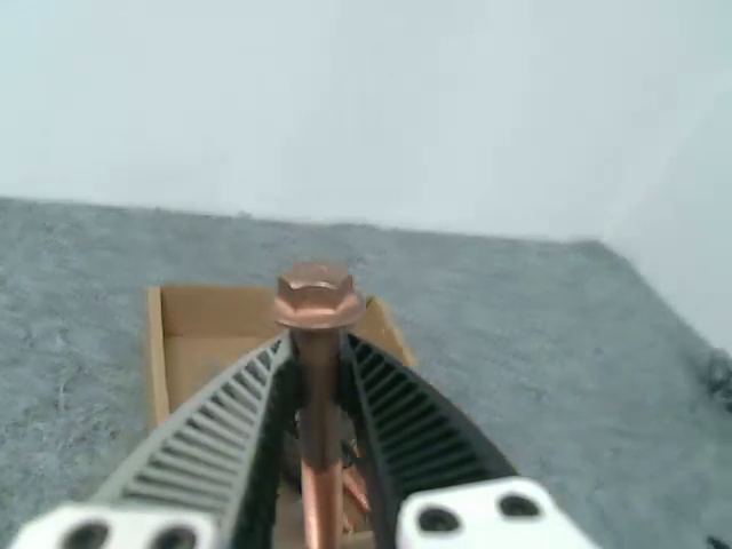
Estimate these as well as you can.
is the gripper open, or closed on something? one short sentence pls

The gripper is closed on a copper-coloured bolt.

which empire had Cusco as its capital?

the Inca Empire

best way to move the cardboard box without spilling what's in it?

keep it level, support from below

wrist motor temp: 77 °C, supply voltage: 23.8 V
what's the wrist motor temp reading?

77 °C

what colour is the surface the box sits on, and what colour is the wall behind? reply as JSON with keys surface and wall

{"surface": "grey", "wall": "white"}

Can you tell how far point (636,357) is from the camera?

49.3 cm

